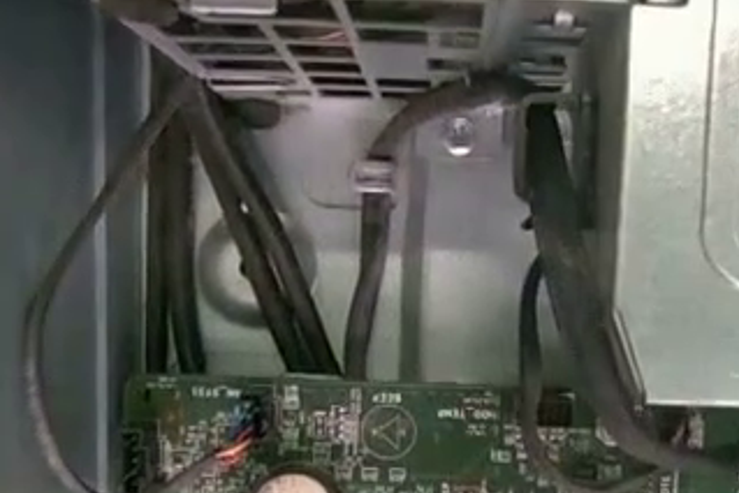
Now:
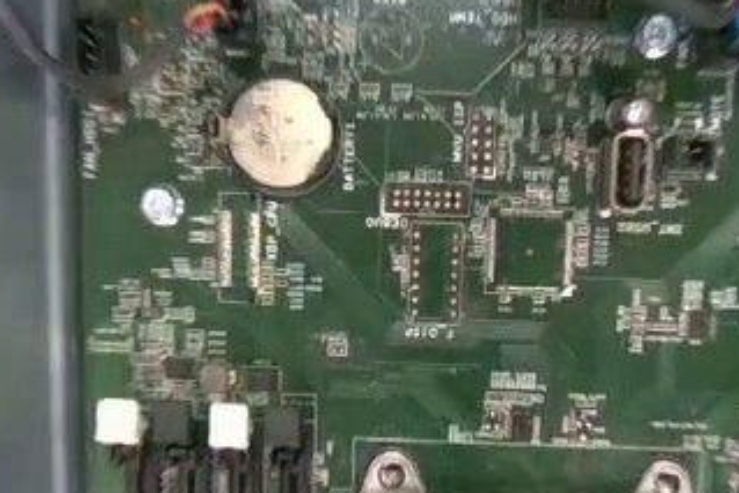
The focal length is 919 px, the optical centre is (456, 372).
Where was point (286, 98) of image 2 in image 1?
[299, 490]
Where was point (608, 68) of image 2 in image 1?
[572, 453]
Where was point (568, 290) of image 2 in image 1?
out of view
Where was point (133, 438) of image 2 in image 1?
out of view
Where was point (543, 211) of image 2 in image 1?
out of view
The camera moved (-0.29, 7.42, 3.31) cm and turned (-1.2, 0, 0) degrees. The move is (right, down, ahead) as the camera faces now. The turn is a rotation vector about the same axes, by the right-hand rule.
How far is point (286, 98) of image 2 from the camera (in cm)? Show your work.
Match in image 1: (299, 490)
Lens distortion: small
Corrected for the turn = (299, 490) rotated by (1.2, 0, 0) degrees = (299, 470)
Shift in y = 470 - 98 = 372 px
Pixels from centre = 470 - 372 = 98 px
Depth = (focal length * move down - pixels from centre * move ahead) / shift = (919 * 7.42 - 98 * 3.31) / 372 = (6818.98 - 324.38) / 372 = 6494.6 / 372 = 17.5 cm
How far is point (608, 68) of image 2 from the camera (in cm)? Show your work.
Match in image 1: (572, 453)
Lens distortion: small
Corrected for the turn = (572, 453) rotated by (1.2, 0, 0) degrees = (572, 434)
Shift in y = 434 - 68 = 366 px
Pixels from centre = 434 - 372 = 62 px
Depth = (focal length * move down - pixels from centre * move ahead) / shift = (919 * 7.42 - 62 * 3.31) / 366 = (6818.98 - 205.22) / 366 = 6613.76 / 366 = 18.1 cm
